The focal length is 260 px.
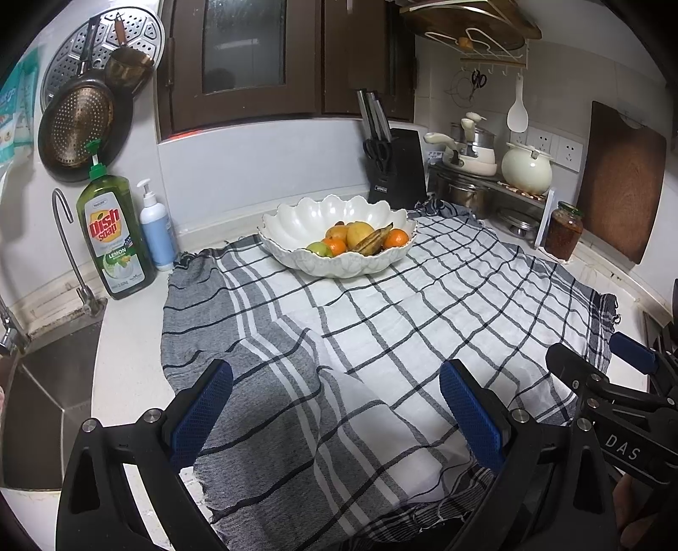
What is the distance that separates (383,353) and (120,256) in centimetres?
45.6

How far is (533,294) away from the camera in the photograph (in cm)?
38.5

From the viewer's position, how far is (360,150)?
632 mm

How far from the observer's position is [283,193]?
0.589 m

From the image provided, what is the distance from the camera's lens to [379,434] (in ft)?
0.702

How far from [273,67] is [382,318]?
23.35 inches

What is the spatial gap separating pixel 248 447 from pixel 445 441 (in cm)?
18.5

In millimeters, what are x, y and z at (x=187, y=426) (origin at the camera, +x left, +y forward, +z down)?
(47, 65, 44)

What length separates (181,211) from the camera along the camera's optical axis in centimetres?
47.2

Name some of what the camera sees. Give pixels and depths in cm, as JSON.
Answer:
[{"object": "knife block", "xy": [397, 168], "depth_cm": 57.8}, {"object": "green bottle", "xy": [115, 236], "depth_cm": 32.0}]

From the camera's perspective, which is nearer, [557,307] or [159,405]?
[159,405]

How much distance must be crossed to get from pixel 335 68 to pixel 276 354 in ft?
2.323

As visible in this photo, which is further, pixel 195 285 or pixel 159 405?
pixel 195 285

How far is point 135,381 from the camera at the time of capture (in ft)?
0.799

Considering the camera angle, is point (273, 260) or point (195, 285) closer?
point (195, 285)

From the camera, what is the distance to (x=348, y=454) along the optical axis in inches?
7.88

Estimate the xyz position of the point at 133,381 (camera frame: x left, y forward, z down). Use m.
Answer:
(0.259, 0.243, 0.120)

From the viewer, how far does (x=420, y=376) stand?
0.883 feet
